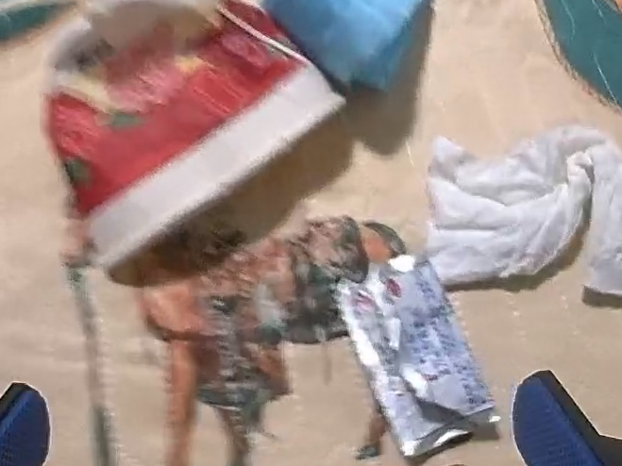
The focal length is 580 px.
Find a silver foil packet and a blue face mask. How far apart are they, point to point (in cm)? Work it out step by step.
Silver foil packet: at (411, 347), depth ≈ 16.1 cm
Blue face mask: at (348, 7), depth ≈ 18.9 cm
Gap across the image ≈ 11.0 cm
Depth gap = 18.9 - 16.1 = 2.8 cm
Straight-line distance = √(gap across the image² + depth gap²) = √(11.0² + 2.8²) = 11.4 cm
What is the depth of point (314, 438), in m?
0.160
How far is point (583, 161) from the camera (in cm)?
18.3
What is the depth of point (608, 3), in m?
0.233
